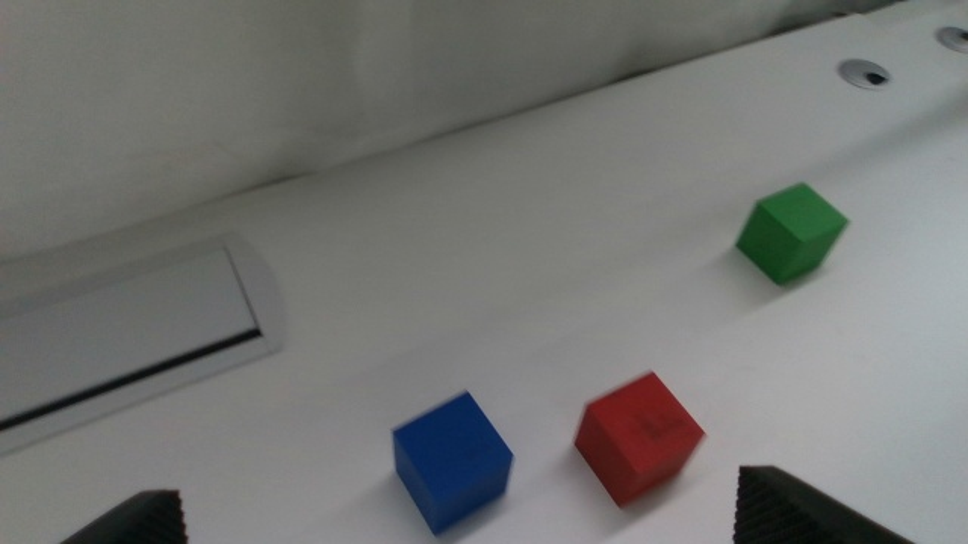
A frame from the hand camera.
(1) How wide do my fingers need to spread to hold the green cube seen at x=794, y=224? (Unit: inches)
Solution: 2.3 inches
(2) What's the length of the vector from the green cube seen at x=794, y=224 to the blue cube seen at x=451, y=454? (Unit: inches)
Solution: 11.3 inches
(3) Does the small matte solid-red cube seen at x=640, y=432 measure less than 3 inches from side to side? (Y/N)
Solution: Y
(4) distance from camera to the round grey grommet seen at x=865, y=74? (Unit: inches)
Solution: 26.0 inches
